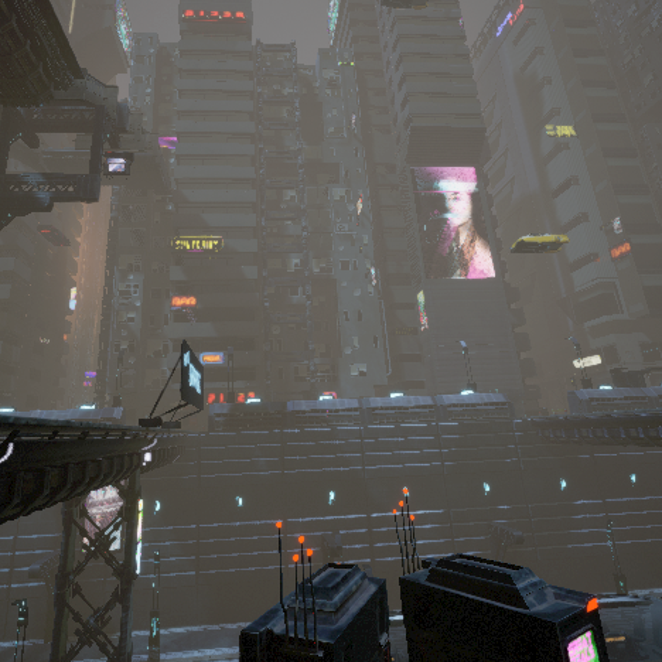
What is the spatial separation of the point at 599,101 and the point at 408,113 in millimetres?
36093

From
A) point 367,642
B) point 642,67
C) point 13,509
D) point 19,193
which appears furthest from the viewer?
point 642,67

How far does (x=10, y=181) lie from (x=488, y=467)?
37.5 m

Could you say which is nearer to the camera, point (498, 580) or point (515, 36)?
point (498, 580)

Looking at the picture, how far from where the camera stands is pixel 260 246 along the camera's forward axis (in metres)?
48.1

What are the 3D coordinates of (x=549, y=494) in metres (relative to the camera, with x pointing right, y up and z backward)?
(16.05, -11.96, -37.05)

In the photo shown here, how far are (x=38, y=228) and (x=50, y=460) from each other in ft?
145

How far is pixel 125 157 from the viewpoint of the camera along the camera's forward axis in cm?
2525

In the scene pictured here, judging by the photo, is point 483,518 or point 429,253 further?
point 429,253

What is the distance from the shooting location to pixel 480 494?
36125 mm

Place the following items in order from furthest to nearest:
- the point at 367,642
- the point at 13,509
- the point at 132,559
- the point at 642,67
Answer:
the point at 642,67 → the point at 132,559 → the point at 13,509 → the point at 367,642

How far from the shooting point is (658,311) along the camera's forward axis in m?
62.3

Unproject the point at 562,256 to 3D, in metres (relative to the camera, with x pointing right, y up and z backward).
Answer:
(34.53, 11.64, -71.56)

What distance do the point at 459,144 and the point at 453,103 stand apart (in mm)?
5027

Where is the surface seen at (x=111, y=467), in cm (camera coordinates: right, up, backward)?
(-735, -447, -1483)

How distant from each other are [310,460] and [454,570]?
2725cm

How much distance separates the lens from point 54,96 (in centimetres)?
2079

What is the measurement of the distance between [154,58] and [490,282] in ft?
160

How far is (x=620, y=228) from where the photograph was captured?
2545 inches

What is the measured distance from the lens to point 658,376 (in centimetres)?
6333

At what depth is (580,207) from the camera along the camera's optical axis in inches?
2657

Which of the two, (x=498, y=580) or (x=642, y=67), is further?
(x=642, y=67)

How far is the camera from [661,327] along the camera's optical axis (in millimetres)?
65088
